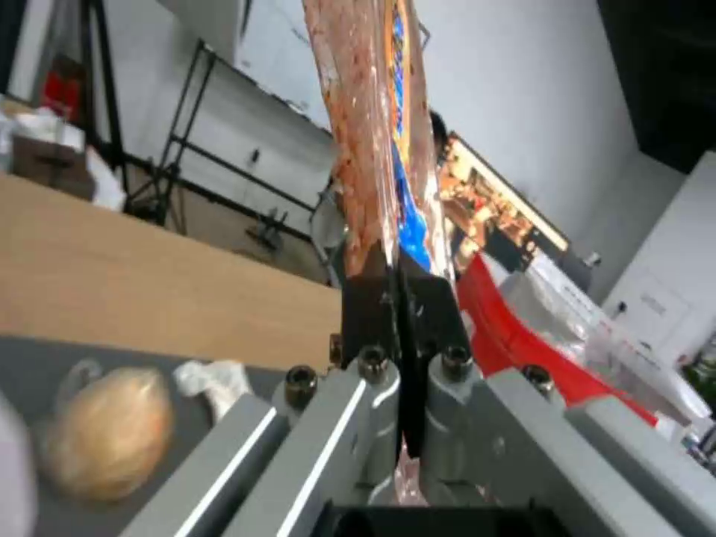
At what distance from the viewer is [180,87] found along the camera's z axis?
7.928 feet

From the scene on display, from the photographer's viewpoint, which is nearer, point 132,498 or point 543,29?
point 132,498

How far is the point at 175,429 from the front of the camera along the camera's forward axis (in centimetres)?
39.5

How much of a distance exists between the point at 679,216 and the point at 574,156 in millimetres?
1244

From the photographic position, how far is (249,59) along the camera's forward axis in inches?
97.71

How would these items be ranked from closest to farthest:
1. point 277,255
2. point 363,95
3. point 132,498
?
point 363,95, point 132,498, point 277,255

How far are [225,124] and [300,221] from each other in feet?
2.954

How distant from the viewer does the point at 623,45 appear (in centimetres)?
403.6

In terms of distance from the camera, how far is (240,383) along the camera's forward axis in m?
0.457

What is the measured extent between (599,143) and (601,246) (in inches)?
42.71

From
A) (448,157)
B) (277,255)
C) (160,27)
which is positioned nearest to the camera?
(448,157)

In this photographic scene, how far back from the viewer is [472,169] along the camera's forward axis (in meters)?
1.487

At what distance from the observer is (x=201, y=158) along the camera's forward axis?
8.814 ft

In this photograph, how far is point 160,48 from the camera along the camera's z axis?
228.2 cm

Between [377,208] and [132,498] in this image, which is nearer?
[377,208]

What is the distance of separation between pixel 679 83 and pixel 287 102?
15.374ft

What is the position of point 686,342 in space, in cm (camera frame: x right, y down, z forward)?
(372.4, 63.1, 406.9)

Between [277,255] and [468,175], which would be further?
[277,255]

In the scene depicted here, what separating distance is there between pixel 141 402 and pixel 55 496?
0.255 ft

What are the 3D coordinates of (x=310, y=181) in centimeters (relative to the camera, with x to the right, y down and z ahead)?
(-41.5, -58.1, 323.1)

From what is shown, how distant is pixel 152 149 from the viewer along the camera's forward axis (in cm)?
249.4

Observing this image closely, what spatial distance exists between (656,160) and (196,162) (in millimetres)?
5676

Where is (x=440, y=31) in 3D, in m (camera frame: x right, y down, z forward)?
(0.711, -1.522, 3.096)
